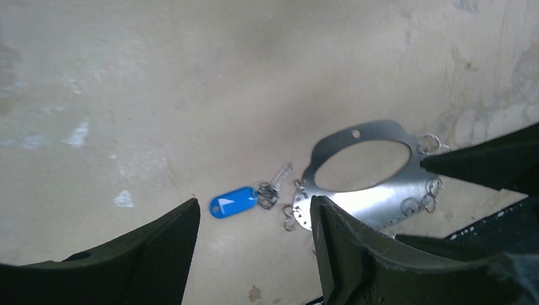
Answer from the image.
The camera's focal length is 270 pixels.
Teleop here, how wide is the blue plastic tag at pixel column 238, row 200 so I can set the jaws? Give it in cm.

2.2 centimeters

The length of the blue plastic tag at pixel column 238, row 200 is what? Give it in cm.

4.9 centimeters

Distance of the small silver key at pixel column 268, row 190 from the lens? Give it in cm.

27.6 centimeters

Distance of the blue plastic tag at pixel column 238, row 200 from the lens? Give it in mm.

267 millimeters

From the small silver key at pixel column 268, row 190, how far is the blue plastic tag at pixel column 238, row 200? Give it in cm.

3.2 centimeters

